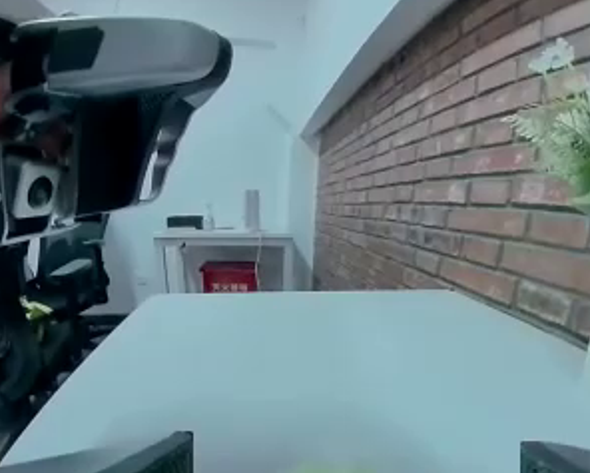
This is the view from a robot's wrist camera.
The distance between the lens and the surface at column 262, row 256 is 198.7 cm.
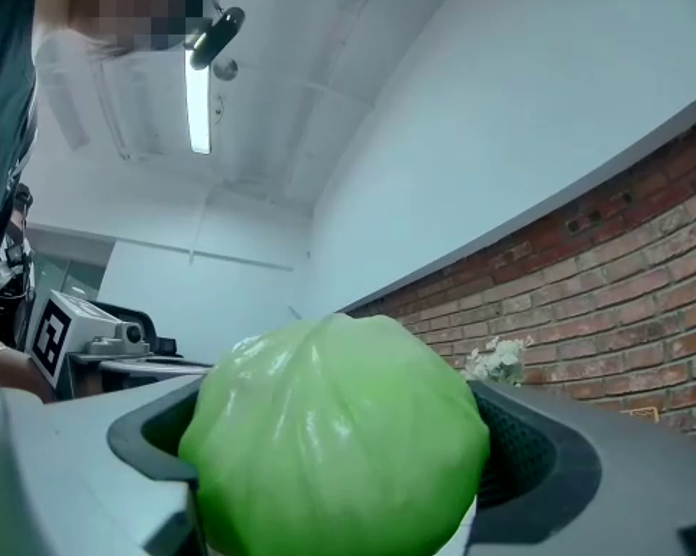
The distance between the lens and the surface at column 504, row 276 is 70.7 cm.
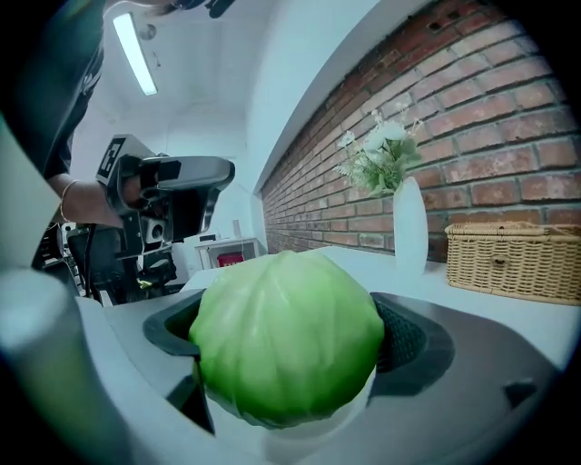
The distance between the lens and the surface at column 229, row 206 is 210.3 cm.
